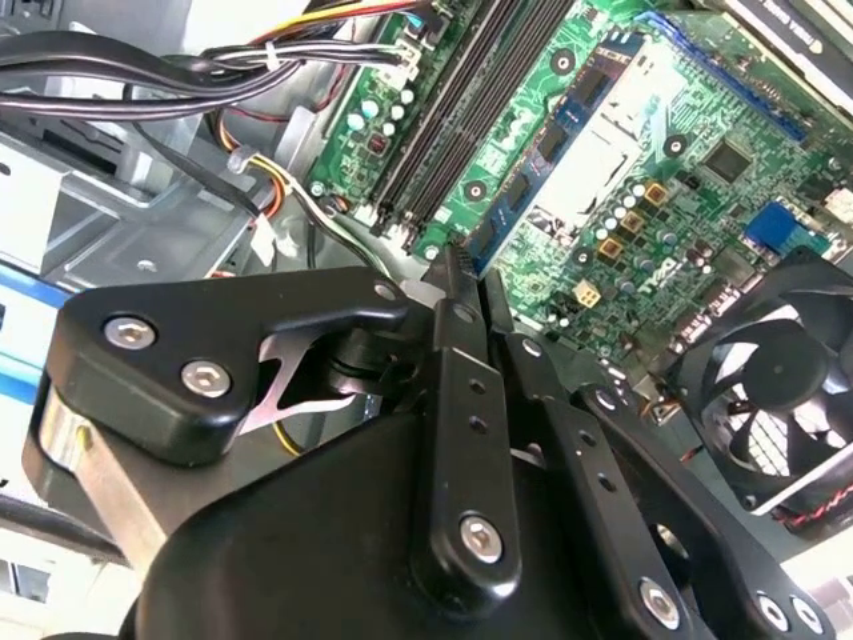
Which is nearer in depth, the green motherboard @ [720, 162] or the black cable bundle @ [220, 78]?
The black cable bundle.

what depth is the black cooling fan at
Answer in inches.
9.0 inches.

